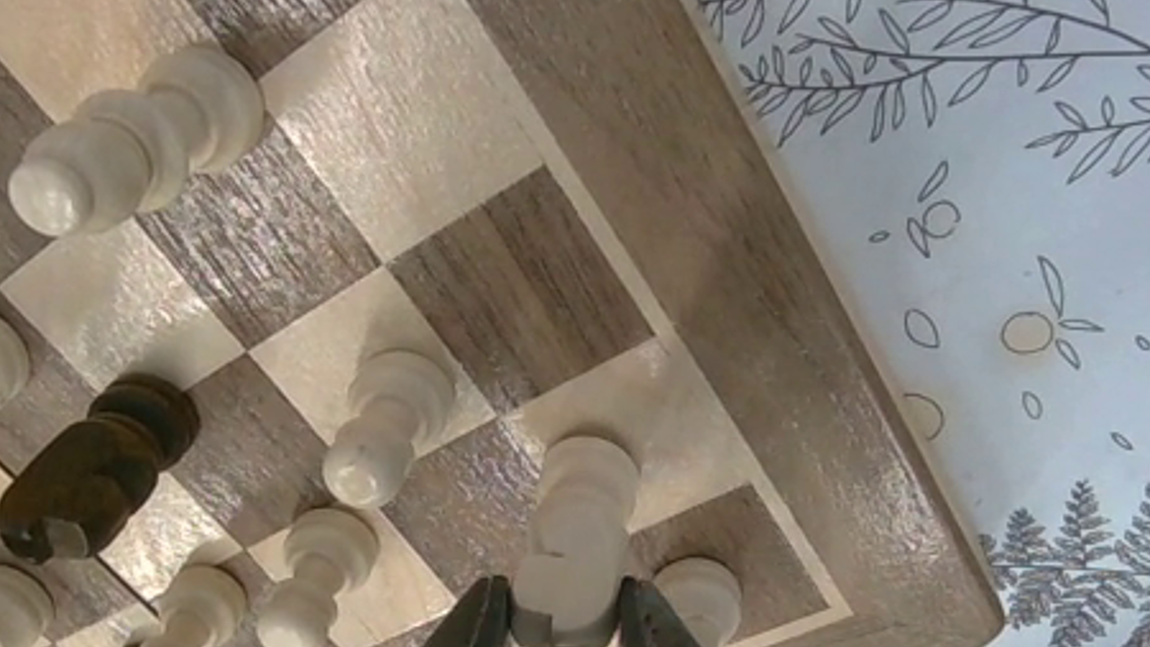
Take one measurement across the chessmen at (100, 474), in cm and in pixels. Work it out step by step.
Actual size ≈ 1.6 cm
Edge pixels: (61, 435), (135, 510)
Apparent size = √((135 − 61)² + (510 − 435)²) = 105 px
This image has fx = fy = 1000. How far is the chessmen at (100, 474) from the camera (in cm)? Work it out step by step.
Depth = focal length × actual size ÷ apparent size = 1000 × 1.6 ÷ 105 = 15.2 cm
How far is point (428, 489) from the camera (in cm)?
17.4
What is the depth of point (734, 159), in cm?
13.7
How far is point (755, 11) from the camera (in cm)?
14.8
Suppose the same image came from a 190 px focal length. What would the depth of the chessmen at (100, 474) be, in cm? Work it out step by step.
Depth = focal length × actual size ÷ apparent size = 190 × 1.6 ÷ 105 = 2.9 cm
